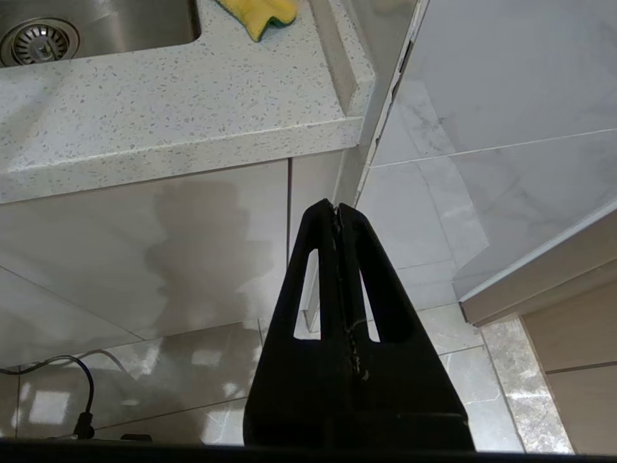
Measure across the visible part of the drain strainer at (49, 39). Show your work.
Physical size: about 11.2 cm
Endpoints: (0, 45), (78, 36)
Apparent size = sqrt((78 - 0)^2 + (45 - 36)^2) = 79 px
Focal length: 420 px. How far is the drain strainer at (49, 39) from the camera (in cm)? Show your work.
Depth = focal length * physical size / apparent size = 420 * 11.2 / 79 = 59.5 cm
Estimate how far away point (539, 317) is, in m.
1.138
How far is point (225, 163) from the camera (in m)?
0.353
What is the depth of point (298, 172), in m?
0.419
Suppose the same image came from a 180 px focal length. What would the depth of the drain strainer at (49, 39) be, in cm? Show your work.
Depth = focal length * physical size / apparent size = 180 * 11.2 / 79 = 25.5 cm
